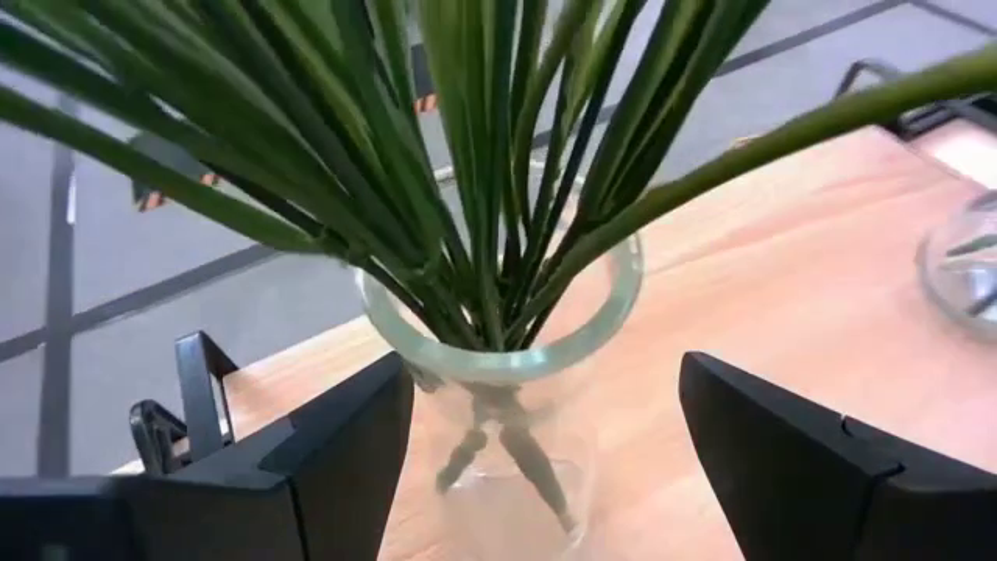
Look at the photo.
Input: Tell the distance of the fingers tips to the vase located at (x=957, y=250).
Output: 313mm
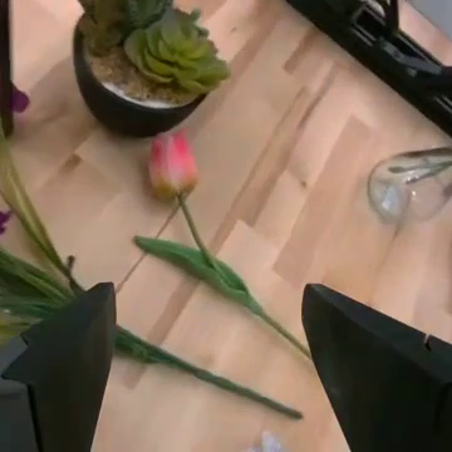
Input: Tell the distance of the fingers tips to the vase located at (x=417, y=177).
Output: 366mm
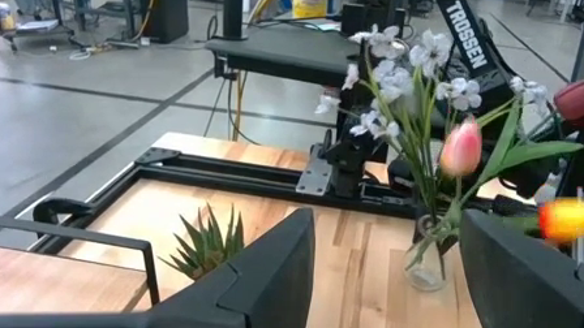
Input: Tell the distance of the fingers tips to the tulip located at (x=464, y=141).
Output: 375mm
